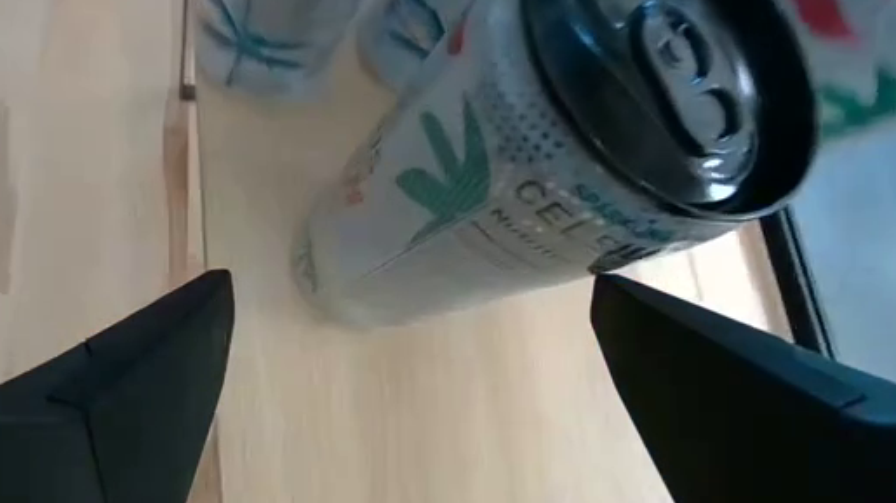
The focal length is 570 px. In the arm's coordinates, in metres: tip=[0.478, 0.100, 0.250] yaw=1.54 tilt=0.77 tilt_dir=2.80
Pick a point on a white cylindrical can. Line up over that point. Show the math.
White cylindrical can: at (555, 145)
Going straight down, the gripper lands at: (318, 347)
Gap right in the picture ≈ 0.009 m
Gap up in the picture ≈ 0.018 m
Picture right, in the arm's axes = (cos(yaw), sin(yaw)) = (cos(1.54), sin(1.54)) = (0.031, 1.000)
Picture up, in the arm's axes = (-sin(yaw), cos(yaw)) = (-1.000, 0.031)
Move = gap right × picture right + gap up × picture up = 0.009 × (0.031, 1.000) + 0.018 × (-1.000, 0.031) = (-0.018, 0.010) m
New position = tip + move = (0.478, 0.100) + (-0.018, 0.010) = (0.460, 0.110) m
Distance to move = √((-0.018)² + 0.010²) = 0.021 m
Lined up already (within 0.02 m)? 0.021 ≥ 0.02, so no
